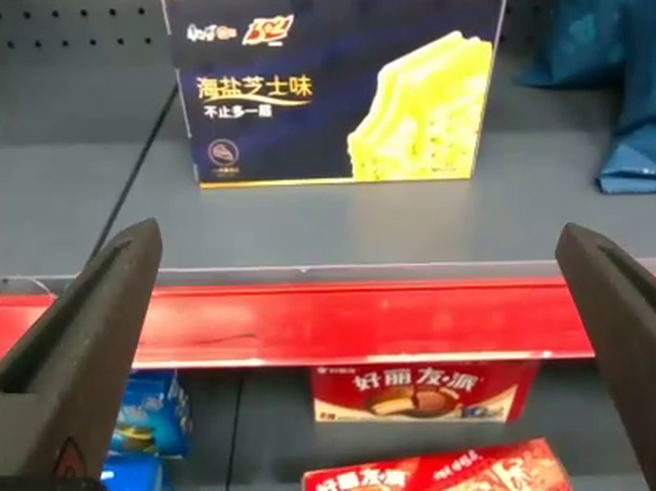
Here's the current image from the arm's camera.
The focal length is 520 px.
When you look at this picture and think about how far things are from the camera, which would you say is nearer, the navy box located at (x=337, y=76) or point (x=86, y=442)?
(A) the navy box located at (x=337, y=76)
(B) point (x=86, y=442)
(B)
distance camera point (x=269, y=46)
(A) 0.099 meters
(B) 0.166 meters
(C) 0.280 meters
(C)
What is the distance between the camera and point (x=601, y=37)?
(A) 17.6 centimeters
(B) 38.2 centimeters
(B)
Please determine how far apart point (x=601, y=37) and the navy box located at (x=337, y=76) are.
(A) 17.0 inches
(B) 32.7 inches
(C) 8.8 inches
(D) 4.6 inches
(C)
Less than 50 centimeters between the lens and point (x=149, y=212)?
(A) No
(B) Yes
(B)
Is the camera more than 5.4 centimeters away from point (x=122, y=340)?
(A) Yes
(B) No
(A)
